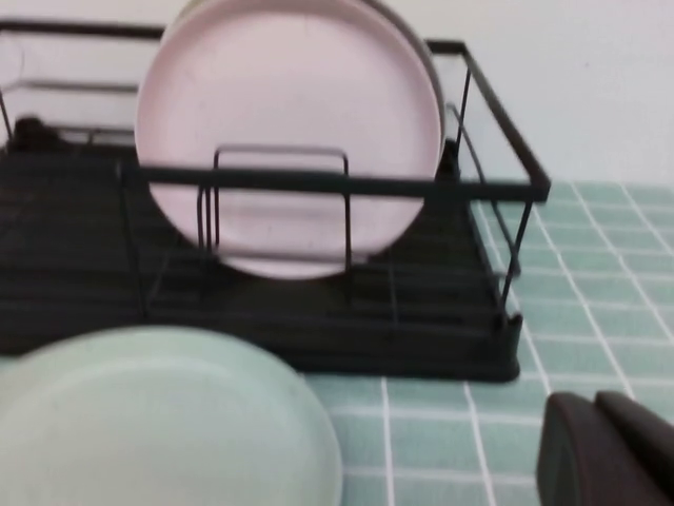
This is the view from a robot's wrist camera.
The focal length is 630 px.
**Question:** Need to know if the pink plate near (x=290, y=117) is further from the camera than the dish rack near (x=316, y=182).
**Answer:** yes

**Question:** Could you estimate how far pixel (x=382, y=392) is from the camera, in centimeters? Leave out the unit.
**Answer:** 36.0

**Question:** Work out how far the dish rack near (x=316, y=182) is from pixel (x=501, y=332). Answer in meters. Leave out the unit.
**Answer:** 0.158

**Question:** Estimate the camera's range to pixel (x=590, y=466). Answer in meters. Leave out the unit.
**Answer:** 0.087

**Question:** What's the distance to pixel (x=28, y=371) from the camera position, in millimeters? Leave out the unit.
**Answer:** 356

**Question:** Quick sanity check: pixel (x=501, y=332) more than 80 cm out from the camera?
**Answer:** no

